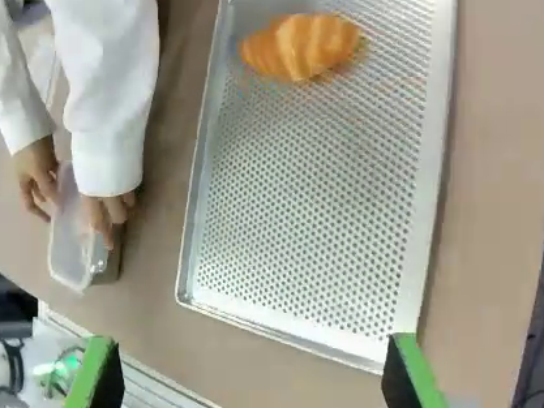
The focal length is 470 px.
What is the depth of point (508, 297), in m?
0.345
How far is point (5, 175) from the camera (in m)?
1.023
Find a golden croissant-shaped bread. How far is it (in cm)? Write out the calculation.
Position in the image: (299, 46)
Edges: (287, 16), (316, 75)
Apparent span = √((316 − 287)² + (75 − 16)²) = 66 px
Real span ≈ 6.7 cm
Distance from the camera = focal length × real span / apparent span = 470 × 6.7 / 66 = 47.7 cm
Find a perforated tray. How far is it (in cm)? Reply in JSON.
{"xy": [311, 214], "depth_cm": 47.7}
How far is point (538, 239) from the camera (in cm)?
33.4
